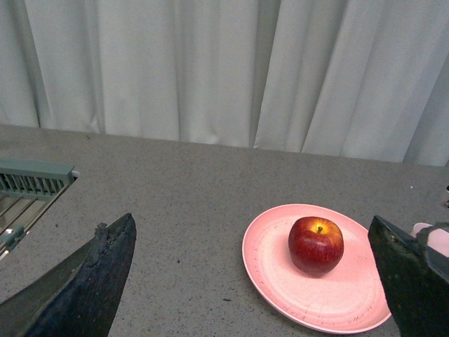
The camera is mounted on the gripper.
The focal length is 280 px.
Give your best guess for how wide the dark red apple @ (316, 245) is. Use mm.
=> About 74 mm, judging by the image.
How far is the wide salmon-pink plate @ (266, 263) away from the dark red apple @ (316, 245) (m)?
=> Just about 0.087 m.
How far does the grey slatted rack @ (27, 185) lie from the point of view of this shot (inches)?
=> Looks like 24.2 in.
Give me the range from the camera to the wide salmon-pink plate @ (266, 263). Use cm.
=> About 42.5 cm from the camera.
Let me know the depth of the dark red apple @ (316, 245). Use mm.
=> Maybe 378 mm.
